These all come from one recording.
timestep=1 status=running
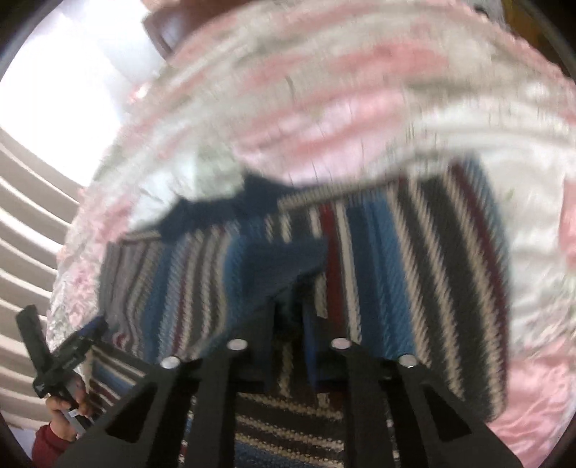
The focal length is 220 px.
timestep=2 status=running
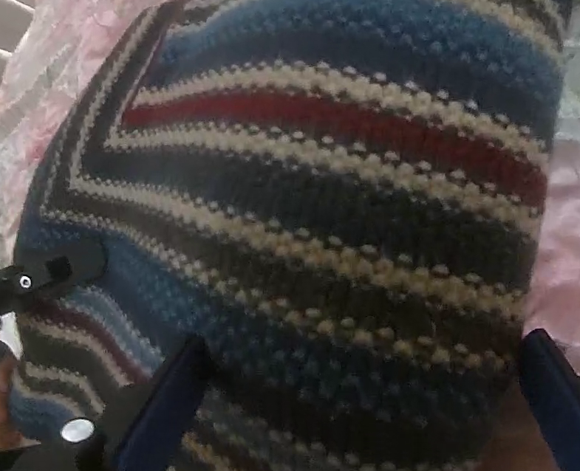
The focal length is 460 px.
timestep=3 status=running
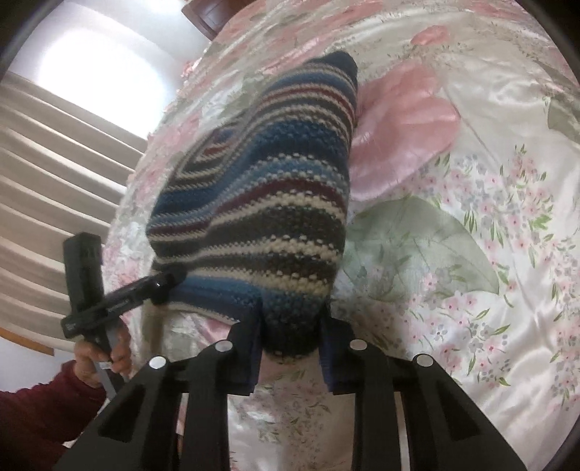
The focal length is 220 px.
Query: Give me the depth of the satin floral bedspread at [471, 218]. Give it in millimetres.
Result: 95
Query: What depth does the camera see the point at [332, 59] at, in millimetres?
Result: 169
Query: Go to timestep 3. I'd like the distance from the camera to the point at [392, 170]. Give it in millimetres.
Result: 138
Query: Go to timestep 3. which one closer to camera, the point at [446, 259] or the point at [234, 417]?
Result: point at [446, 259]
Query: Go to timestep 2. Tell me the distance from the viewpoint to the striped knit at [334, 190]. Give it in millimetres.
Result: 105
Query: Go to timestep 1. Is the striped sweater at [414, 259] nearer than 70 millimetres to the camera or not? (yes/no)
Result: no
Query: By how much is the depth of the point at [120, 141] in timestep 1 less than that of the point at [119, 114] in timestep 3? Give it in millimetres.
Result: 430
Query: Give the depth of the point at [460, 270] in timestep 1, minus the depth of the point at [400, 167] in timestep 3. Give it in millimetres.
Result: -37
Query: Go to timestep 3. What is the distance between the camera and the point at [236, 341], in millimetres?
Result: 83
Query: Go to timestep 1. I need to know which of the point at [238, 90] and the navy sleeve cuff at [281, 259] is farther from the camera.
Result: point at [238, 90]
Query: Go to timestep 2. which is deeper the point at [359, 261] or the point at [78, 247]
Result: point at [78, 247]
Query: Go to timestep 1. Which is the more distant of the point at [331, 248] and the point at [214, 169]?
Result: point at [214, 169]
